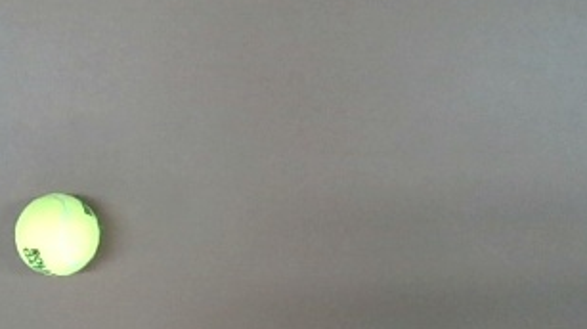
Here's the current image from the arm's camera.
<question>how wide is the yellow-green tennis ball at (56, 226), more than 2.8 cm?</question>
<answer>yes</answer>
